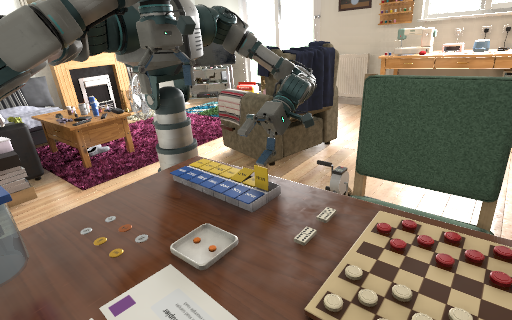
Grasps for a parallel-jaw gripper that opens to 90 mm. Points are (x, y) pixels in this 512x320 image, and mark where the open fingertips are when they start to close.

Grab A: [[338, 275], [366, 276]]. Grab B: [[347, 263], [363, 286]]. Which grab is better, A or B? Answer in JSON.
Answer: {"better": "B", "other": "slips"}

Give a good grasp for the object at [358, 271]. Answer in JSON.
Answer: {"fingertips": [[341, 279], [364, 269]]}

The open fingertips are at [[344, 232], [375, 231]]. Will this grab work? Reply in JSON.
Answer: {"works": false, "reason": "misses"}

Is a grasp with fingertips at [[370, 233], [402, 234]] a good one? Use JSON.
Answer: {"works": false, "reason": "slips"}

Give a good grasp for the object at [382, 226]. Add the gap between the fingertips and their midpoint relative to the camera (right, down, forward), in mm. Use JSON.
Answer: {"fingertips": [[370, 227], [398, 232]], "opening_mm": 44, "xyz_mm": [220, 120, 522]}

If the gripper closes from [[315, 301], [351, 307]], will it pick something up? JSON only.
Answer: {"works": true}

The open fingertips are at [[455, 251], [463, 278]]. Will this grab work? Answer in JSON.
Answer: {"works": false, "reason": "slips"}

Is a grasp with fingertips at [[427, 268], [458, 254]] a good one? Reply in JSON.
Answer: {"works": true}

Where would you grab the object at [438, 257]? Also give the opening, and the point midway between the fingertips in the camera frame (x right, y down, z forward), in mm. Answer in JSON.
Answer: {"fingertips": [[434, 254], [456, 270]], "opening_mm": 37, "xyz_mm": [275, 148, 442]}

